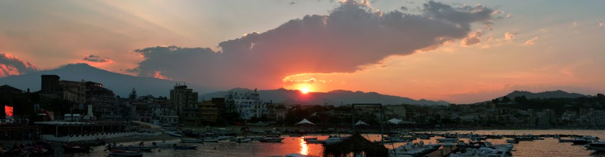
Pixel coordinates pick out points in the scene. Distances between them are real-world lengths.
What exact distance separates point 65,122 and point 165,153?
14.6 metres

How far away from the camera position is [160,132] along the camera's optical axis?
78.8 metres

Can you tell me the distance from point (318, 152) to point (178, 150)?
15991 millimetres

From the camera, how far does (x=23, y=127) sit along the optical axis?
44.2m

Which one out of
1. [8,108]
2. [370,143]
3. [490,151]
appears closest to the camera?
[370,143]

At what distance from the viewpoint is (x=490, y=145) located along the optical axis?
55.6 m

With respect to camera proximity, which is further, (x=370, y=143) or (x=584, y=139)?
(x=584, y=139)

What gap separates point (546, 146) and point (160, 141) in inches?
2223

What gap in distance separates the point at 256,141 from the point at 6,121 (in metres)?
34.4

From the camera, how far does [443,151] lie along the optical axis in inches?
1822

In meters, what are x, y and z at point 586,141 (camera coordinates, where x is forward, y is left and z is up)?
(70.31, -42.90, -9.49)

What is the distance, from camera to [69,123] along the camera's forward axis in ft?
179

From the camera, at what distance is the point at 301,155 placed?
34.6 meters

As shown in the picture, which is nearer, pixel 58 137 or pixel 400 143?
pixel 58 137

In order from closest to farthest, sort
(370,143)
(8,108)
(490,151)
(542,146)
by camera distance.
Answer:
(370,143), (490,151), (8,108), (542,146)

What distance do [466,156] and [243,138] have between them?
39.8m

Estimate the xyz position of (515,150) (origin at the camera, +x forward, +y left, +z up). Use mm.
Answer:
(57938, -26466, -8993)

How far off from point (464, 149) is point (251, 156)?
2312 cm

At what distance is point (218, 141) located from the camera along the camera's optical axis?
71.2 metres

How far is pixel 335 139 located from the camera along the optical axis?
2446 inches

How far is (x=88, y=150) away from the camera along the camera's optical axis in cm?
4569

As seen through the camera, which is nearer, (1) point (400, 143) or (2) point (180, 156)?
(2) point (180, 156)

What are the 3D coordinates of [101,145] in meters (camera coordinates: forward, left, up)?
(53.59, 23.06, -7.71)
